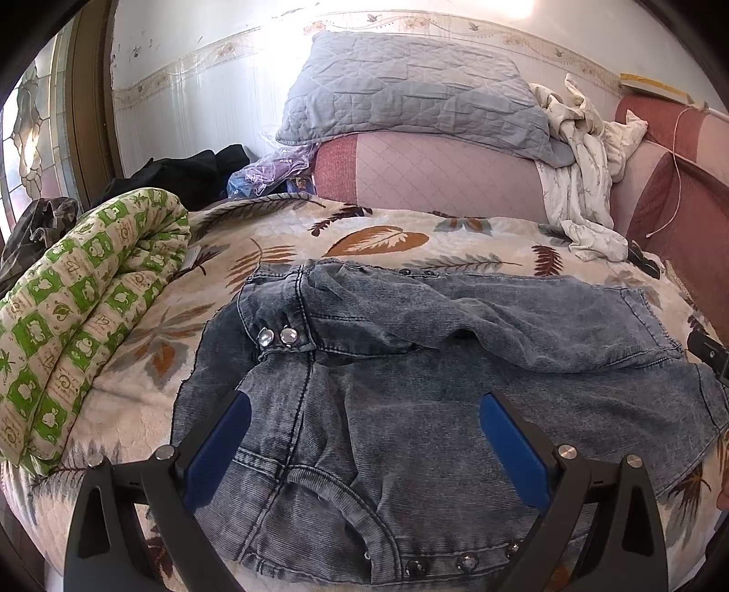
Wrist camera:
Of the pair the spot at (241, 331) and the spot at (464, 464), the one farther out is the spot at (241, 331).
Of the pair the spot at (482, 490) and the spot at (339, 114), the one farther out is the spot at (339, 114).
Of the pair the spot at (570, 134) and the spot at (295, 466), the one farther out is the spot at (570, 134).
